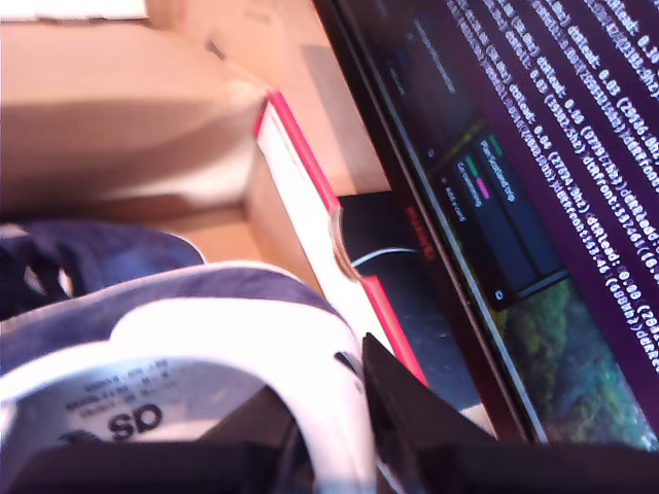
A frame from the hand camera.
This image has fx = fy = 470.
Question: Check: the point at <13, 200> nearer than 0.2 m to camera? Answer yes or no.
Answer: no

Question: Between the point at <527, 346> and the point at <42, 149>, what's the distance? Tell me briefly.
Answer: The distance is about 0.248 m.

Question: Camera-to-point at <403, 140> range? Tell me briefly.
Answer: The point at <403, 140> sits about 0.265 m away.

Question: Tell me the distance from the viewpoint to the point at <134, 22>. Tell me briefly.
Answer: It's about 0.377 m away.

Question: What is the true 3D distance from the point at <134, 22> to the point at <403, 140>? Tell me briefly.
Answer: Looks like 0.258 m.

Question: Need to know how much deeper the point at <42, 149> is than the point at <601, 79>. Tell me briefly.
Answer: I'd say 0.056 m.

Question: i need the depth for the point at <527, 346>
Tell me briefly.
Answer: Close to 0.211 m.

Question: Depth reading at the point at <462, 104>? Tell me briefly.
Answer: It's about 0.231 m away.

